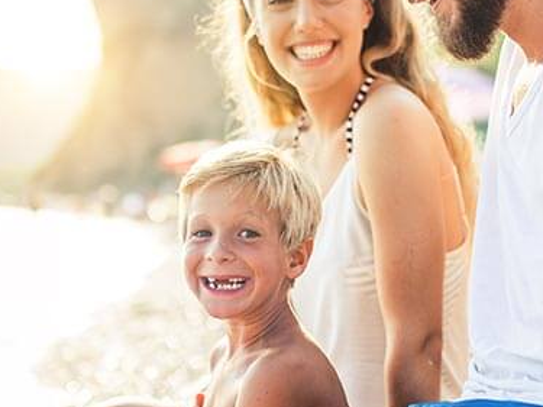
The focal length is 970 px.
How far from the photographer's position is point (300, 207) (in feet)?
8.61

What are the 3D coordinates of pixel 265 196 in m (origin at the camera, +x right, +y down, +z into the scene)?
(-0.01, -0.02, 2.57)

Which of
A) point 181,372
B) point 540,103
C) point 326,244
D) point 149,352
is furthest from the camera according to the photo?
point 149,352

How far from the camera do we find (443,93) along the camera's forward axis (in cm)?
326

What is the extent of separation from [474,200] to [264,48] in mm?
917

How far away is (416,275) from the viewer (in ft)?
8.98

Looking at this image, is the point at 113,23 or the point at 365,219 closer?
the point at 365,219

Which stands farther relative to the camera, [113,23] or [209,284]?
[113,23]

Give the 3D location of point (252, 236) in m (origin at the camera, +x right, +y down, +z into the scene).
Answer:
(-0.05, 0.09, 2.57)

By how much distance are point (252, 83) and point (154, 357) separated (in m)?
6.82

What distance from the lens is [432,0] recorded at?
2.46 meters

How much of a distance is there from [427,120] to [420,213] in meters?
0.33

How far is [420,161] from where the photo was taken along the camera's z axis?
9.19ft

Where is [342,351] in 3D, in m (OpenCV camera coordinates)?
(0.22, 0.46, 3.01)

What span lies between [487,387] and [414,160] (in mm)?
781

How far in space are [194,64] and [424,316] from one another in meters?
70.9

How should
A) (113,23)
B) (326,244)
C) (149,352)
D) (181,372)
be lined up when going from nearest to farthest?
(326,244) → (181,372) → (149,352) → (113,23)

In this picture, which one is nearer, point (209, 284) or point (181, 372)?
point (209, 284)

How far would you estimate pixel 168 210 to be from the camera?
4601 centimetres

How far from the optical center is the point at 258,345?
251 cm

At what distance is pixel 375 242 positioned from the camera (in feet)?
9.10

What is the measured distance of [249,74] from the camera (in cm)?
366

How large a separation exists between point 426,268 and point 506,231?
54 centimetres
